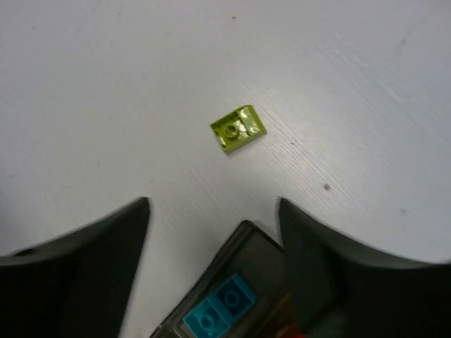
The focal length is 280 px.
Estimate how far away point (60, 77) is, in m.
0.336
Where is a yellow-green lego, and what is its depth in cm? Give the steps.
Position in the image: (242, 126)
Opposite edges: (218, 139), (258, 117)
Size in the image = √((258 - 218)² + (139 - 117)²) = 46 px
Real size ≈ 4.5 cm
Depth = focal length · real size / size in the image = 280 · 4.5 / 46 = 27.4 cm
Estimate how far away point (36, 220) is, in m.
0.334
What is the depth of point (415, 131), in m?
0.261
